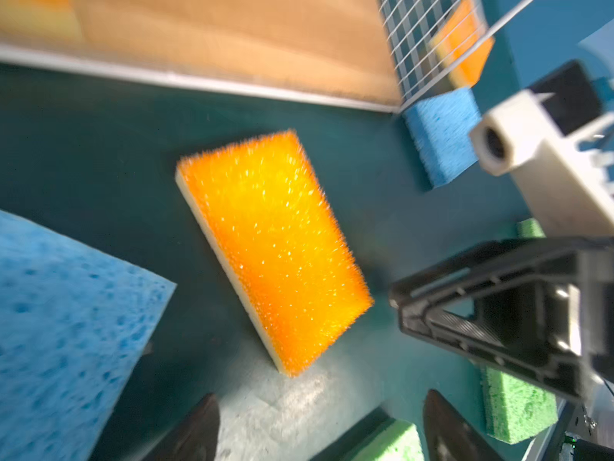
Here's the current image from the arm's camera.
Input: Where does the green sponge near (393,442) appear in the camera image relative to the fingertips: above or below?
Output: Below.
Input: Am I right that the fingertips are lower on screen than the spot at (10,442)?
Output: No.
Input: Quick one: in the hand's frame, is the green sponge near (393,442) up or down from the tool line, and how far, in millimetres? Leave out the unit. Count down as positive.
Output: 84
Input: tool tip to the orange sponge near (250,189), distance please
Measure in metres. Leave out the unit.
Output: 0.099
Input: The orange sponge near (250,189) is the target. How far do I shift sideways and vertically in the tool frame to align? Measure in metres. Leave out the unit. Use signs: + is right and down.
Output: -0.035, -0.057
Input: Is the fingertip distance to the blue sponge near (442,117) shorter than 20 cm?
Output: No.
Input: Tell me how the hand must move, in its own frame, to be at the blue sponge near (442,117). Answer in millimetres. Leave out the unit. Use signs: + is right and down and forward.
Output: 127, -88, 229
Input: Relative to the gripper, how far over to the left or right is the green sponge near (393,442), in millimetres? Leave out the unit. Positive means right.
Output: 48
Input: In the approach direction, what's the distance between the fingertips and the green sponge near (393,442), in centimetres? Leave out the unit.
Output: 3.6
